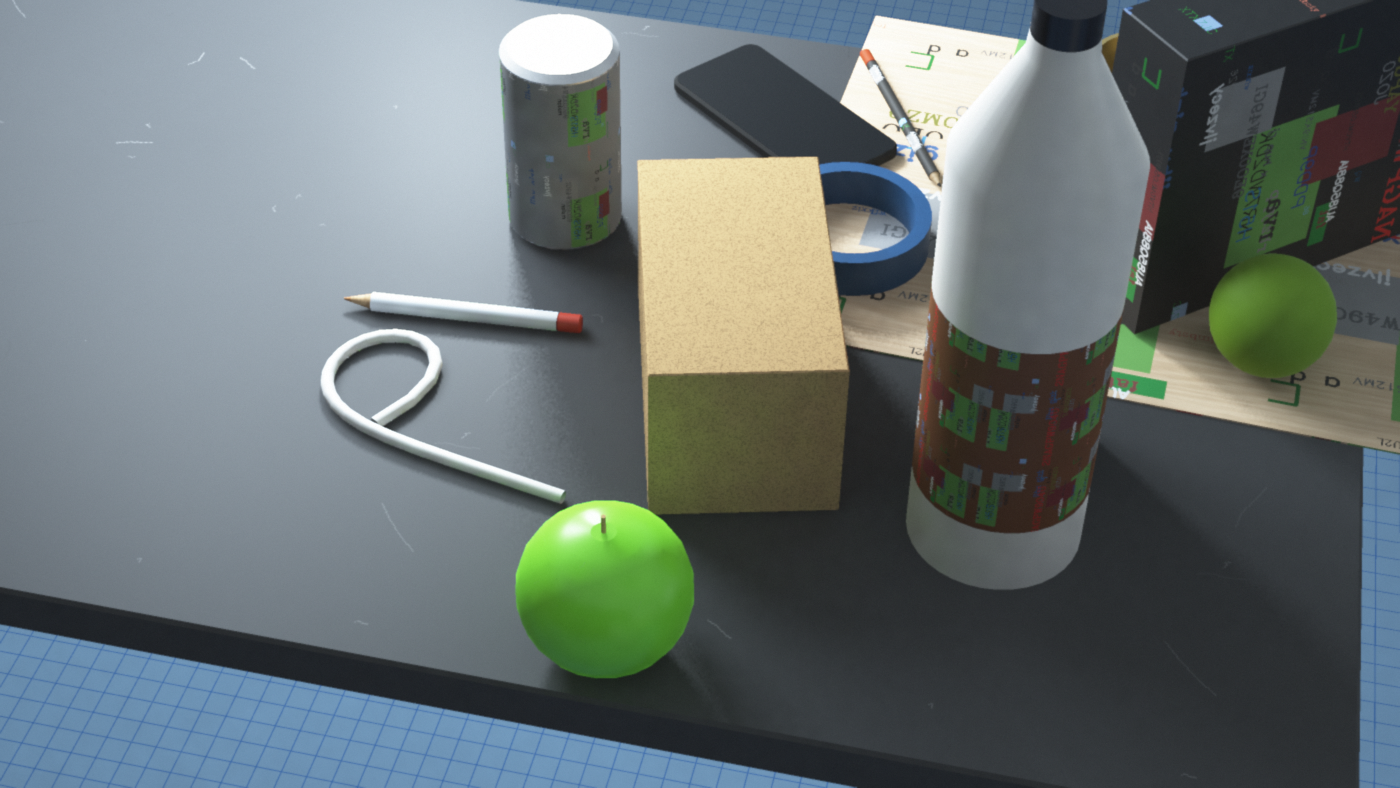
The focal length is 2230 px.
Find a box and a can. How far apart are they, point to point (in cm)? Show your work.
Box: pixel (739, 337), depth ≈ 108.1 cm
Can: pixel (562, 131), depth ≈ 122.0 cm
Gap across the image ≈ 15.0 cm
Depth gap = 122.0 - 108.1 = 13.9 cm
Distance = sqrt(gap across the image^2 + depth gap^2) = sqrt(15.0^2 + 13.9^2) = 20.5 cm
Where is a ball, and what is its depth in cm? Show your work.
Position in the image: (1272, 315)
Edge pixels: (1209, 316), (1336, 316)
Apparent size = 1336 - 1209 = 127 px
Actual size ≈ 6.5 cm
Distance = focal length * actual size / apparent size = 2230 * 6.5 / 127 = 114.1 cm
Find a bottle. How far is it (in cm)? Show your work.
Position in the image: (1026, 307)
Edge pixels: (932, 281), (1124, 303)
Apparent size = sqrt((1124 - 932)^2 + (303 - 281)^2) = 193 px
Actual size ≈ 8.5 cm
Distance = focal length * actual size / apparent size = 2230 * 8.5 / 193 = 98.2 cm
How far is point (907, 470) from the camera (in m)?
1.154
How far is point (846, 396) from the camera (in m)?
1.076
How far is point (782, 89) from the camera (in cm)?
138.7
